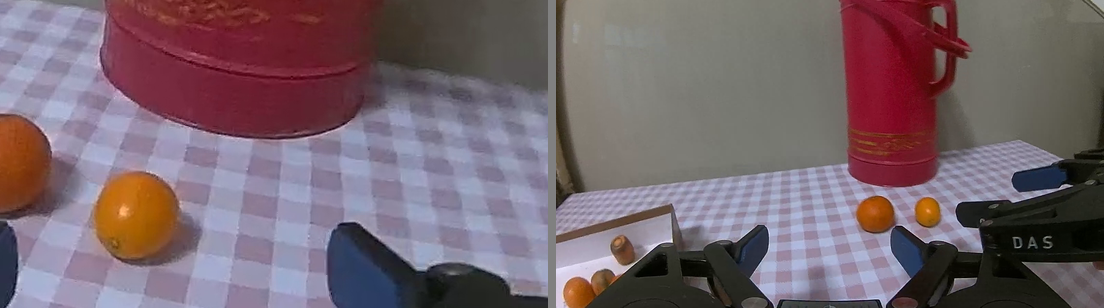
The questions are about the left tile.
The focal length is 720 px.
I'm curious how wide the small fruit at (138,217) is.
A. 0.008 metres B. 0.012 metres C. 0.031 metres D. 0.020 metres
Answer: C
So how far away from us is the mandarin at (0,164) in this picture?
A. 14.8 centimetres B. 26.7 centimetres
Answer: B
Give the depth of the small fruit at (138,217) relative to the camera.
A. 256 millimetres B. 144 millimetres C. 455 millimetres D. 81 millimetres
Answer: A
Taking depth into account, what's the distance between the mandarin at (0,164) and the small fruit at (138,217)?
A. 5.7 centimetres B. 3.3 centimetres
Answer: A
